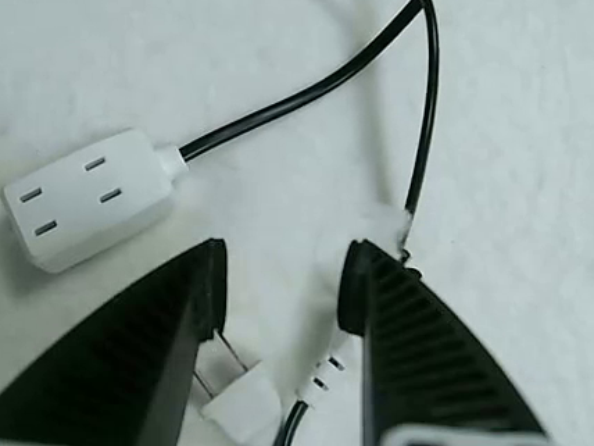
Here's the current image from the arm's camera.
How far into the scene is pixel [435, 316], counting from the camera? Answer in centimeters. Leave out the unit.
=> 11.5
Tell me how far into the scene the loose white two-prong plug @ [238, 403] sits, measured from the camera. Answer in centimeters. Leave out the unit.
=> 18.3
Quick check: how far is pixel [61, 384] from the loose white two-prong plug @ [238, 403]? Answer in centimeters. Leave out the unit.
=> 9.6
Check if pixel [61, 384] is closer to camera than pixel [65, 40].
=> Yes
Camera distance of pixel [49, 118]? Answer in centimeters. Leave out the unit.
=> 21.8
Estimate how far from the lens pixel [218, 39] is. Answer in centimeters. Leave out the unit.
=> 22.7
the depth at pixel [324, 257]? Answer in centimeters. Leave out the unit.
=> 20.7
